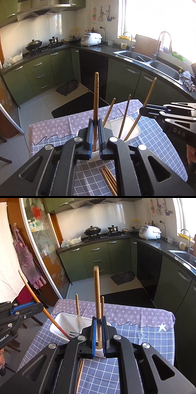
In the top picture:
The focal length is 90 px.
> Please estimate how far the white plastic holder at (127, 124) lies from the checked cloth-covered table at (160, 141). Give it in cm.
approx. 25.5 cm
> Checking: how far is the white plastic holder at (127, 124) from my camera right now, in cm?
approx. 23.1 cm
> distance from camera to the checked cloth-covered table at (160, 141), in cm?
approx. 31.3 cm
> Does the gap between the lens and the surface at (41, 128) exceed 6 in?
yes
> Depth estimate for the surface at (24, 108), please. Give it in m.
approx. 1.322 m
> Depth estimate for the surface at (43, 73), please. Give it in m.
approx. 1.343 m
